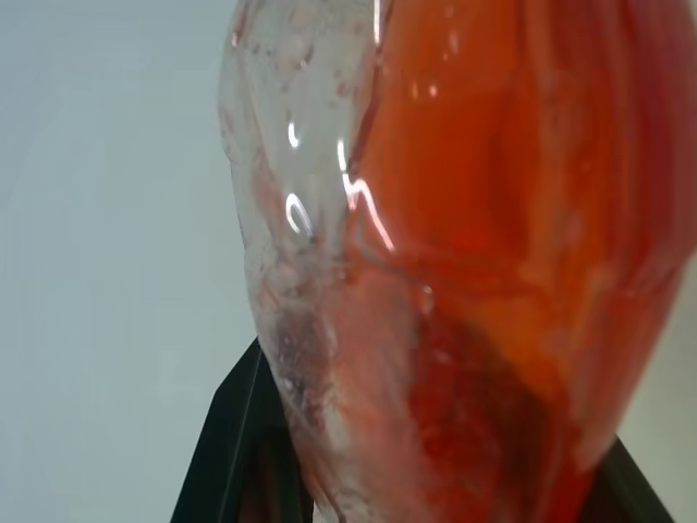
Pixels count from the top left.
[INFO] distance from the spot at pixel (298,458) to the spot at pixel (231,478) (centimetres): 1
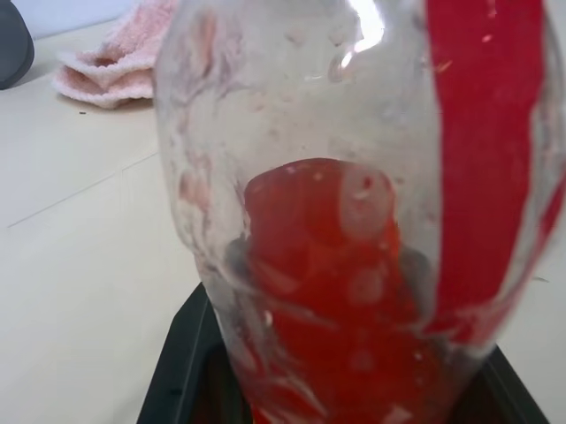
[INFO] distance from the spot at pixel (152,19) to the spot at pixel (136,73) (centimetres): 8
